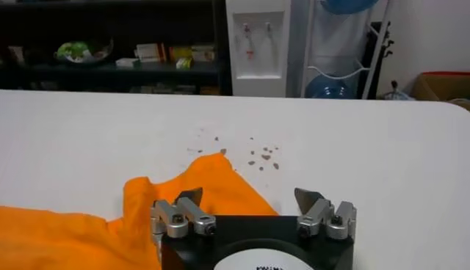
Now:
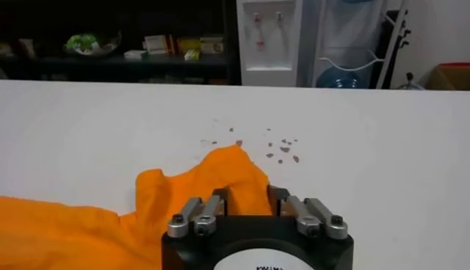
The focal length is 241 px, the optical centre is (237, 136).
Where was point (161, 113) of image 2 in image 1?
[149, 122]
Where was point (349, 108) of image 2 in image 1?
[327, 118]
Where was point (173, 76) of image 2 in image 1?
[165, 84]
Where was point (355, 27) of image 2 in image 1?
[341, 37]
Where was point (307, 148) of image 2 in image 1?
[287, 156]
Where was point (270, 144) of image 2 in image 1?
[252, 152]
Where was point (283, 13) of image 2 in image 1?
[272, 24]
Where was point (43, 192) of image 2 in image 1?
[32, 200]
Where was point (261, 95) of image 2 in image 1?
[246, 104]
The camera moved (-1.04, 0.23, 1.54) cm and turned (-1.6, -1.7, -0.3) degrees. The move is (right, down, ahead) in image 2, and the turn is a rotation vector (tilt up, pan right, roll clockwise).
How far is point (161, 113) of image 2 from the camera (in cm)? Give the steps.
Match in image 1: (149, 122)
Lens distortion: small
With the camera's turn undone = (149, 122) rotated by (1.6, 1.7, 0.3) degrees = (157, 115)
Shift in x = 157 - 161 = -4 px, too small to triangulate
Depth by eye: about 33.6 cm
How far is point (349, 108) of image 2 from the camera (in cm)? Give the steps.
Match in image 1: (327, 118)
Lens distortion: small
With the camera's turn undone = (327, 118) rotated by (1.6, 1.7, 0.3) degrees = (336, 111)
Shift in x = 336 - 349 = -13 px
Pixels from centre = 336 - 237 = 99 px
Depth = (focal length * move right - pixels from centre * move ahead) / shift = (241 * (-1.04) - 99 * 1.54) / (-13) = (-250.64 - 152.46) / (-13) = -403.1 / (-13) = 31.0 cm
